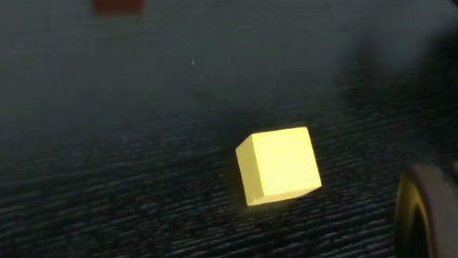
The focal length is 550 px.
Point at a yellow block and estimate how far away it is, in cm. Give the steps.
Pixel: (278, 166)
Endpoints: (241, 172), (314, 157)
Size in pixels = √((314 - 241)² + (172 - 157)²) = 75 px
True size ≈ 4.6 cm
Distance from the camera = focal length × true size / size in pixels = 550 × 4.6 / 75 = 33.7 cm
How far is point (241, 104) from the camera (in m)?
0.37
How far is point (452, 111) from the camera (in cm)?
39.9
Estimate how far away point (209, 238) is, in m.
0.33
